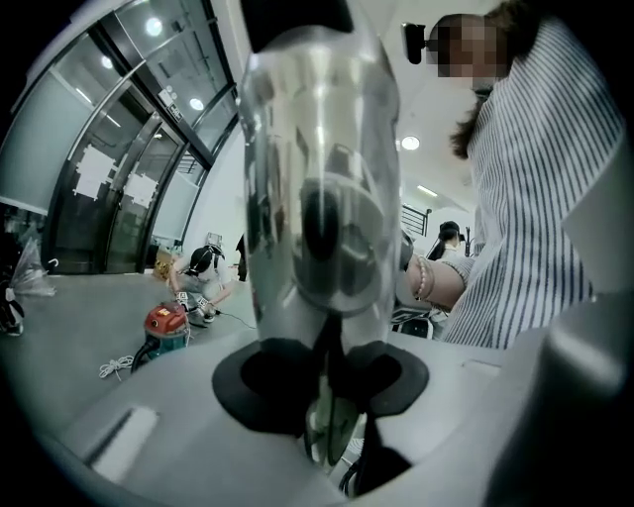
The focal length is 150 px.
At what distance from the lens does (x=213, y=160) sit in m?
2.83

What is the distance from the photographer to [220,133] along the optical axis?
284.7 centimetres

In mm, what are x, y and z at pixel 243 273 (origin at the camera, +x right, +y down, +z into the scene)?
(-2760, 851, 5299)

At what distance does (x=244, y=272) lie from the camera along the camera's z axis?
532.4 cm

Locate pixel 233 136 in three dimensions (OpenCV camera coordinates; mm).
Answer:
(-2147, -2992, 3010)

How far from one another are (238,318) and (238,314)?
15.4cm

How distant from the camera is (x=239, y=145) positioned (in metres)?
3.26

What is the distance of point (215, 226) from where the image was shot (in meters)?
3.42

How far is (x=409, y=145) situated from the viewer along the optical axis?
3600 millimetres

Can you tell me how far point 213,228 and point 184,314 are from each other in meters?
3.25

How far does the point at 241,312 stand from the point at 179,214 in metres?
2.46

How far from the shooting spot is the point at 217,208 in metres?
3.29

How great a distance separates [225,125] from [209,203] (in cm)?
222.2

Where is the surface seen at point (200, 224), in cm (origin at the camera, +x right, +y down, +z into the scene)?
(-258.3, -60.7, 283.4)

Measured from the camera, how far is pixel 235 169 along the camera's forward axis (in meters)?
3.52

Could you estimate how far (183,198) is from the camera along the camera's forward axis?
2.44 meters
